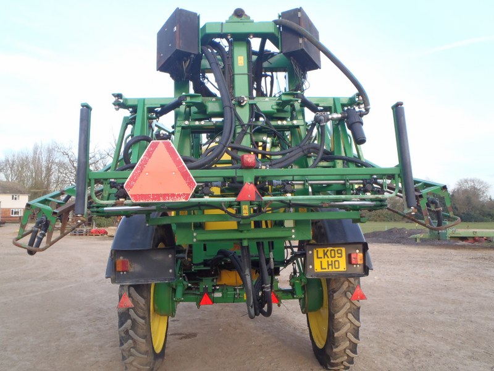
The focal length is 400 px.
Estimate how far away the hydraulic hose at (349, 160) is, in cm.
258.0
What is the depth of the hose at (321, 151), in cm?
246.0
